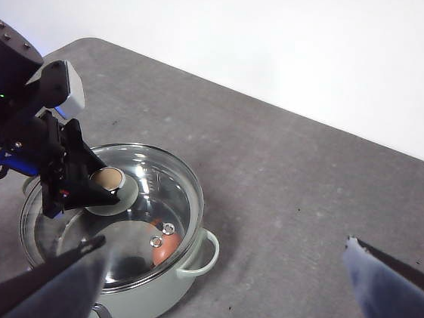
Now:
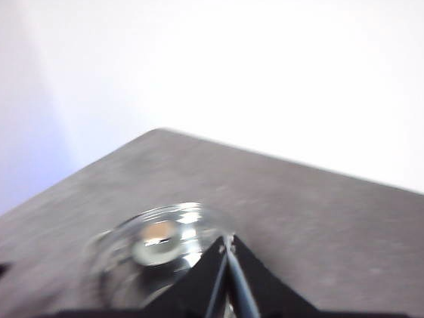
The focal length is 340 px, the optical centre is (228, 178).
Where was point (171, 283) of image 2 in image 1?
[116, 226]
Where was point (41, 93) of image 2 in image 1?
out of view
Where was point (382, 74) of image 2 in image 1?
[352, 10]
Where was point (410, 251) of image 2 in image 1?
[351, 196]
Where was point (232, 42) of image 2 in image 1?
out of view
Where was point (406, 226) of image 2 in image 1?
[349, 172]
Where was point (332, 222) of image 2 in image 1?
[282, 164]
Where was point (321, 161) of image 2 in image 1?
[274, 97]
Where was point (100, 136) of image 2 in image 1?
hidden
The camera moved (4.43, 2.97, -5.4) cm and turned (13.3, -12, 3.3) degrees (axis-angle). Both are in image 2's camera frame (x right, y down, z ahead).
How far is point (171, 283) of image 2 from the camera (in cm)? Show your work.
Same point in image 1: (116, 226)
Lens distortion: small
With the camera's turn undone = (116, 226) rotated by (-13.3, 12, -3.3) degrees = (192, 311)
Shift in y = 311 − 283 = 28 px
Pixels from centre = 311 − 178 = 133 px
Depth = (focal length × move down − pixels from centre × move ahead) ÷ shift = (340 × 2.97 − 133 × (-5.4)) ÷ 28 = (1009.8 − (-718.2)) ÷ 28 = 1728 ÷ 28 = 61.7 cm
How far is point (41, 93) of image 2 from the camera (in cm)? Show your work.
Same point in image 1: out of view, so can't triangulate
Estimated depth ≈ 116.0 cm
